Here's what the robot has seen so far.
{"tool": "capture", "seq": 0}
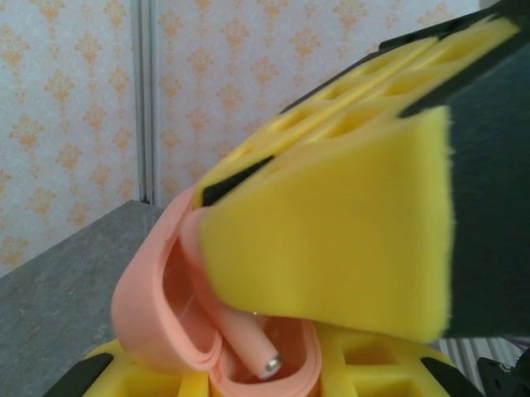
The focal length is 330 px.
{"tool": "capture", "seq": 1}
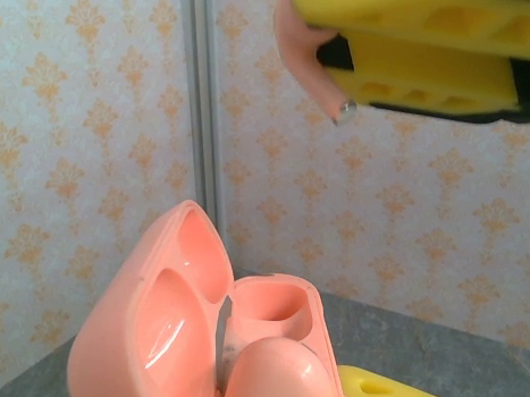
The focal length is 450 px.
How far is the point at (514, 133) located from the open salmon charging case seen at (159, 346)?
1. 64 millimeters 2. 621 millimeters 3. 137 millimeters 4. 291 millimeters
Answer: 2
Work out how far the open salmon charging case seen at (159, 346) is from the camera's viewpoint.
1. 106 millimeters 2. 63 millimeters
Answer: 2
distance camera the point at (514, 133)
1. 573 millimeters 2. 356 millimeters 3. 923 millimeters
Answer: 1
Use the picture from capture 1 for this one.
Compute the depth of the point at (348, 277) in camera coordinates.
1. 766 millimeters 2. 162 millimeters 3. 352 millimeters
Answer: 1
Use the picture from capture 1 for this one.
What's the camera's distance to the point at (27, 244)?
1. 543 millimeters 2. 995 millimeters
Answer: 1
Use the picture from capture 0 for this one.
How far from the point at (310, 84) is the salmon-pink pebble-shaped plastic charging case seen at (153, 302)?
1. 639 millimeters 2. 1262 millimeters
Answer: 1
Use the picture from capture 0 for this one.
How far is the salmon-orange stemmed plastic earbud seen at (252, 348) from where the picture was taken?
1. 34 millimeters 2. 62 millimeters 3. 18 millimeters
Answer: 2
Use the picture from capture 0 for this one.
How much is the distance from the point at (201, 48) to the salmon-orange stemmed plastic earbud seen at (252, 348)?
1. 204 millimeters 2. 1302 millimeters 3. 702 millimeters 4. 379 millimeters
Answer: 3
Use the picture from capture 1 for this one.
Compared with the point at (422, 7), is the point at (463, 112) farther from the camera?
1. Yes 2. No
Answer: 1
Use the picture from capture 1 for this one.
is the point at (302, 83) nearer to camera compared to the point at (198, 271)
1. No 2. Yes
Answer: 1
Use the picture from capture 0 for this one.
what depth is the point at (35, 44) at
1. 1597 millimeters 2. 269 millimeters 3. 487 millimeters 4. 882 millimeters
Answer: 3
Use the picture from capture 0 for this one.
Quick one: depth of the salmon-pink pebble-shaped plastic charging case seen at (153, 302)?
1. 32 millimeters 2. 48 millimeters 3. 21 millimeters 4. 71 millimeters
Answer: 2
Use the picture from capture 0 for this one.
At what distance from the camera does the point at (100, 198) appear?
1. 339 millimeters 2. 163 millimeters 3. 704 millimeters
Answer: 3
